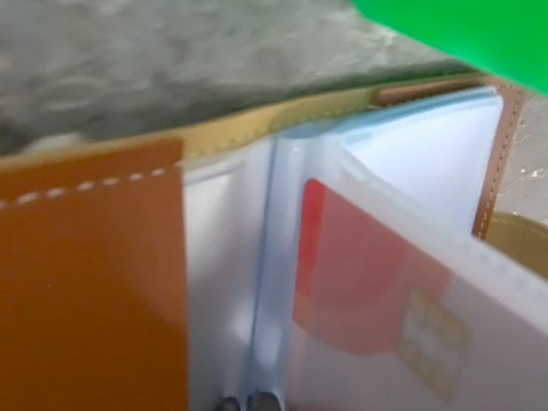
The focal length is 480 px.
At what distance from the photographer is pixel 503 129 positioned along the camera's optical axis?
0.403 feet

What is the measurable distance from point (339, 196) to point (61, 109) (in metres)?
0.041

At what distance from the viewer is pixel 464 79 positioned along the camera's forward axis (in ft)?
0.365

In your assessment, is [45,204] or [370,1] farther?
[370,1]

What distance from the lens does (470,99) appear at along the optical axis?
0.351ft

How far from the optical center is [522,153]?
15.7 centimetres

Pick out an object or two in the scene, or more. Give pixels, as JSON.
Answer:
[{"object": "glossy white credit card", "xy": [418, 343]}]

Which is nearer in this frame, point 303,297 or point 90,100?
point 90,100

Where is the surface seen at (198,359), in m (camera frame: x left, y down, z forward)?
(0.013, 0.023, 0.081)

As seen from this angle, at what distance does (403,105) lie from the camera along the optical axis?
97mm

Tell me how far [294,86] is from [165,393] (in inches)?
1.99

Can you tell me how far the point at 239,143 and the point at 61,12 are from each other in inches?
1.22

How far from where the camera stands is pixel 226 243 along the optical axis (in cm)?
7.7

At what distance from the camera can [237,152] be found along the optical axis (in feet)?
0.240

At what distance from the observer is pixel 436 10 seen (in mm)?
64

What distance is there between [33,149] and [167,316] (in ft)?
0.097

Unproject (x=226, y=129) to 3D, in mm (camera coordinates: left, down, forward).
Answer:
(7, -11, 71)
